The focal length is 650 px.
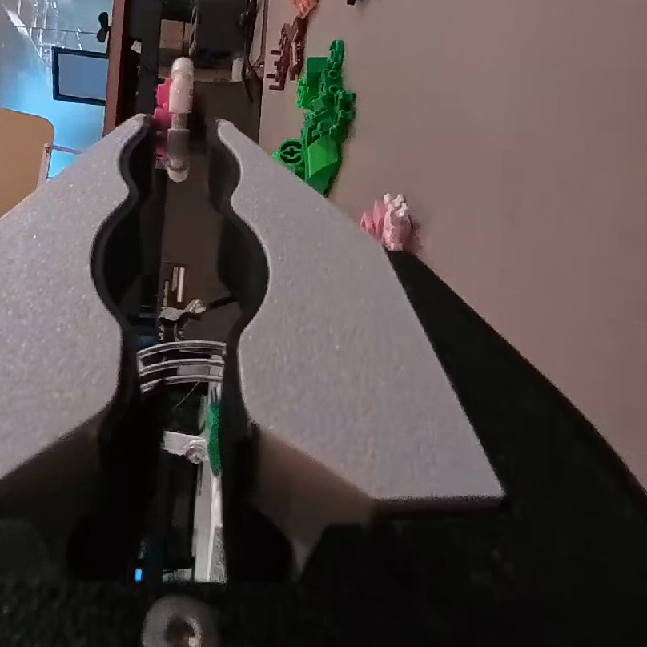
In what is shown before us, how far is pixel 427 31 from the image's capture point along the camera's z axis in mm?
206

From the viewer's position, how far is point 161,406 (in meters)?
0.591

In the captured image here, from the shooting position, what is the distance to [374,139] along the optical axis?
0.823 feet

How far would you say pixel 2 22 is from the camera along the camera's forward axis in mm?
3400

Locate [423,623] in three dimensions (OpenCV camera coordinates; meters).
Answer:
(0.006, 0.022, 0.060)

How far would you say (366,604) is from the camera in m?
0.060

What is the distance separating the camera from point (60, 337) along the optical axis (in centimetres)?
7.7

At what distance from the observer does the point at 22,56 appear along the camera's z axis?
3470 millimetres

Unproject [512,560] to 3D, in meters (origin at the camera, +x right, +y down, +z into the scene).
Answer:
(0.015, 0.020, 0.070)

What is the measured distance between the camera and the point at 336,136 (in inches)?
11.08

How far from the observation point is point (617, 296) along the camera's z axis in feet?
0.445
